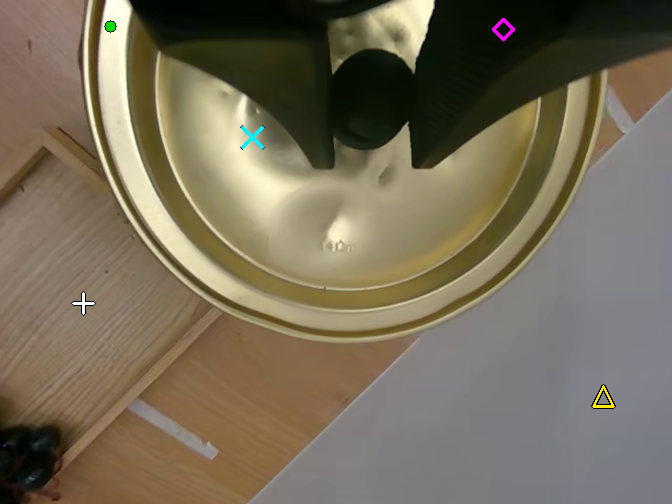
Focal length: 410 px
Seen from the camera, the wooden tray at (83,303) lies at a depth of 28 centimetres.
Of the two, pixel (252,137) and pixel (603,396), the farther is pixel (603,396).
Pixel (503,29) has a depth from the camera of 7 centimetres.
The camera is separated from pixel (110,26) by 12 centimetres.
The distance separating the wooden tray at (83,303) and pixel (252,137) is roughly 22 centimetres.
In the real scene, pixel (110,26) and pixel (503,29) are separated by 11 centimetres, point to point.
